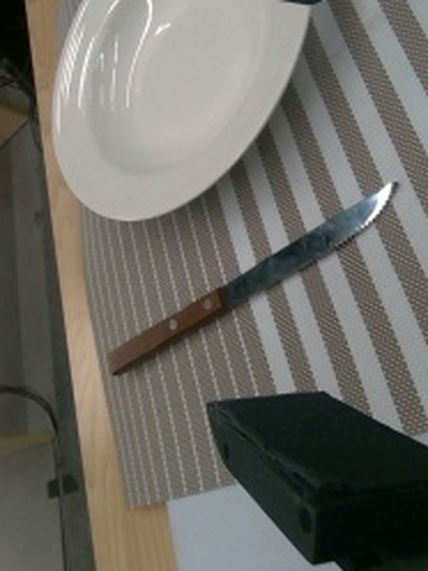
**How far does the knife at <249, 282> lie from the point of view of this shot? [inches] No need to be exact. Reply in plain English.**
The knife at <249, 282> appears at a camera distance of 11 in.

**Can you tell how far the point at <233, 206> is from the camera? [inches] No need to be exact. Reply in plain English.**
From the lens, the point at <233, 206> is about 11 in away.

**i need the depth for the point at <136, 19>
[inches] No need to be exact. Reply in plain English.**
The point at <136, 19> has a depth from the camera of 13 in.

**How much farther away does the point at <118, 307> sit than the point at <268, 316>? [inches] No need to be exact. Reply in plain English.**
Along the depth axis, the point at <118, 307> lies beyond the point at <268, 316> by 3 in.

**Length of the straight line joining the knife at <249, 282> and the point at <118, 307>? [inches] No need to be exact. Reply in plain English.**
Between the knife at <249, 282> and the point at <118, 307>, the distance is 5 in.

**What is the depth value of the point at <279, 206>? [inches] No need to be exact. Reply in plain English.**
Along the camera's viewing axis, the point at <279, 206> is 10 in out.

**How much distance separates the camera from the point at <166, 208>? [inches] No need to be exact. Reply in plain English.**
In camera coordinates, the point at <166, 208> has a depth of 11 in.

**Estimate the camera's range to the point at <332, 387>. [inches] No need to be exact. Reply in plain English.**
In camera coordinates, the point at <332, 387> has a depth of 9 in.

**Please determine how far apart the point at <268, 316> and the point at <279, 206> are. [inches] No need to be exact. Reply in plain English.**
Straight-line distance, the point at <268, 316> to the point at <279, 206>: 2 in.

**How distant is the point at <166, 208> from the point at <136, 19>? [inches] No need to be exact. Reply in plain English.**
The estimated distance from the point at <166, 208> to the point at <136, 19> is 6 in.

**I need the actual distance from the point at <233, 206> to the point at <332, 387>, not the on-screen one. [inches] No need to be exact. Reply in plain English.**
Measured in 3D, the distance from the point at <233, 206> to the point at <332, 387> is 5 in.

